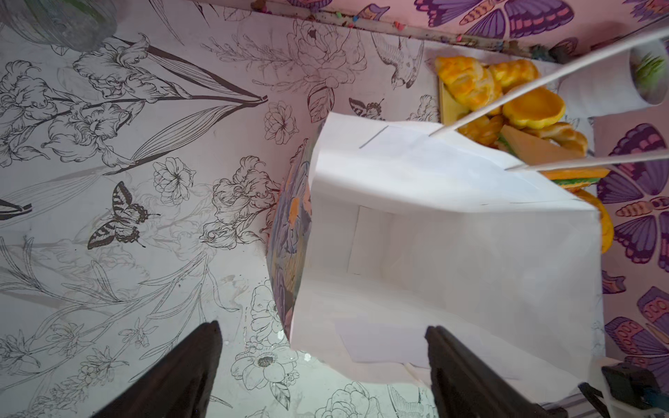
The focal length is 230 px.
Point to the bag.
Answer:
(452, 253)

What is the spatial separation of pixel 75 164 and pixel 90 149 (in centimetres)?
2.5

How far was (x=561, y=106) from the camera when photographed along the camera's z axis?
39.2cm

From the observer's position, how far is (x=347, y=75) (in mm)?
412

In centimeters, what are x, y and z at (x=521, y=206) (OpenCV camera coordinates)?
(16.6, 0.1, 20.0)

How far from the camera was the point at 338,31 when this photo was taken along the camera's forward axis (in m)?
0.410

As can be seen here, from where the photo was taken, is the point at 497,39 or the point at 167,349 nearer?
the point at 167,349

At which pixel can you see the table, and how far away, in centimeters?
(145, 181), 33.0 centimeters

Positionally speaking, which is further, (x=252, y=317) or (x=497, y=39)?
(x=497, y=39)

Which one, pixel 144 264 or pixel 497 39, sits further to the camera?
pixel 497 39

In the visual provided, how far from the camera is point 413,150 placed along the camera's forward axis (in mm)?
158

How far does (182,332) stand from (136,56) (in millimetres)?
374

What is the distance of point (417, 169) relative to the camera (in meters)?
0.190

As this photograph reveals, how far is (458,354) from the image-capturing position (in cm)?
8.0

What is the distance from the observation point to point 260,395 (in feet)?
1.186

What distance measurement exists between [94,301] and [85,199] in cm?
12.8

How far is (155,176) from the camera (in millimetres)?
334

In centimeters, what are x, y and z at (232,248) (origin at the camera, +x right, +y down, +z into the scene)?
(-14.2, 6.2, 35.6)

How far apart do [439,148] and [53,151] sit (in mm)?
456
